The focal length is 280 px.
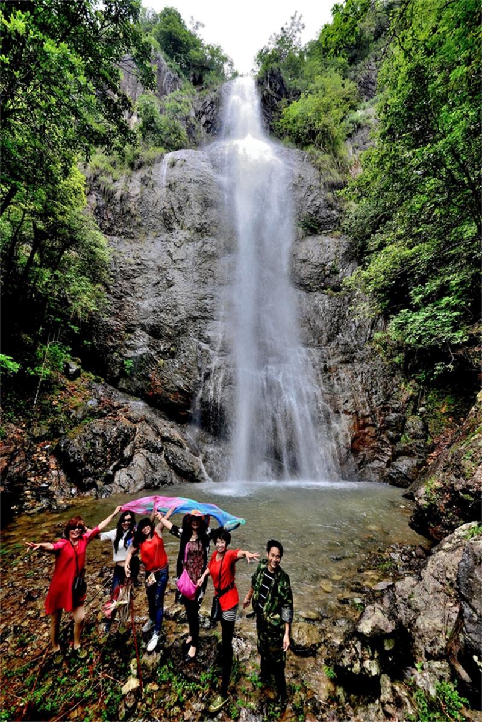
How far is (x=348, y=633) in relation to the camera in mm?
3146

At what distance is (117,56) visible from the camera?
21.6 ft

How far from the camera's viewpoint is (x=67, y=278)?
396 inches

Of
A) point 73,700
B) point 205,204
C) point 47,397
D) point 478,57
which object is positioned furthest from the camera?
point 205,204

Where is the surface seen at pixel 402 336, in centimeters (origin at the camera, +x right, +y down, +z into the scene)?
(598, -90, 1024)

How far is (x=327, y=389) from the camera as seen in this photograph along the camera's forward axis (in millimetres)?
12477

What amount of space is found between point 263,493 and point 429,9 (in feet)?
40.1

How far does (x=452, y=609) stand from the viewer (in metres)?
2.95

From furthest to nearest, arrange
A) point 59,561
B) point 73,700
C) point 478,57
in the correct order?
point 478,57
point 59,561
point 73,700

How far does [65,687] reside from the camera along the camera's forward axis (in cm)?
261

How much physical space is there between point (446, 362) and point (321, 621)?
999 cm

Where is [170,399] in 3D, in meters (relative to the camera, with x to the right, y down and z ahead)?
(-2.99, 1.66, 11.81)

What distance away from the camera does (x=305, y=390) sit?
12.6m

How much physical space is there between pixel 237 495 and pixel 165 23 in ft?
134

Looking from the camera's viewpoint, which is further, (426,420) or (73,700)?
(426,420)

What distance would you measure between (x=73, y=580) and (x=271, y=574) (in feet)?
7.06

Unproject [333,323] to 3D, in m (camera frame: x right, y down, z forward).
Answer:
(4.82, -1.96, 14.44)

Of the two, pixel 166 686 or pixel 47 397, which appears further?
pixel 47 397

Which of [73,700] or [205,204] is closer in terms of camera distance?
[73,700]

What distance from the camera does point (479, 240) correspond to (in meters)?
6.35

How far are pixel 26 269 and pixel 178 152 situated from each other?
1458cm

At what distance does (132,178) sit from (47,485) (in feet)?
57.8

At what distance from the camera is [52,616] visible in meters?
2.93
